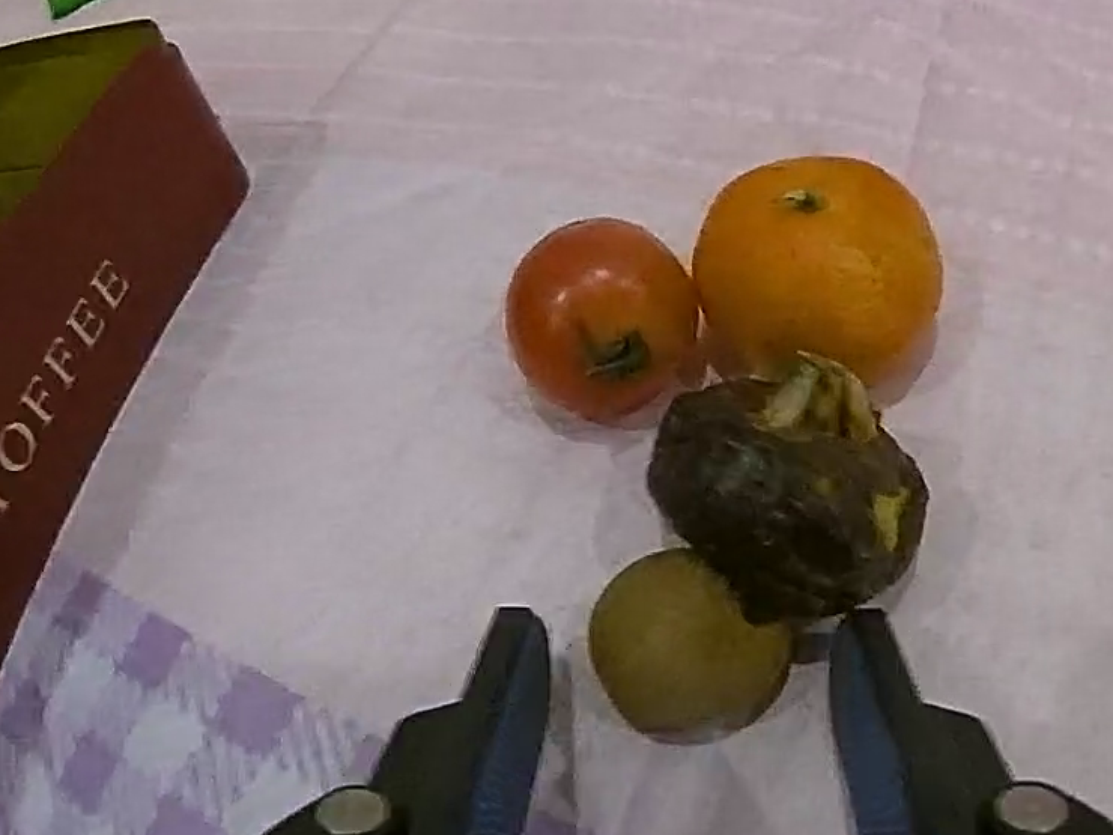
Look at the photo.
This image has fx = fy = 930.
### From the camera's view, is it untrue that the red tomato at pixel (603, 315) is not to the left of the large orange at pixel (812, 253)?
Yes

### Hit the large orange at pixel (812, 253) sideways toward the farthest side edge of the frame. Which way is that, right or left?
Left

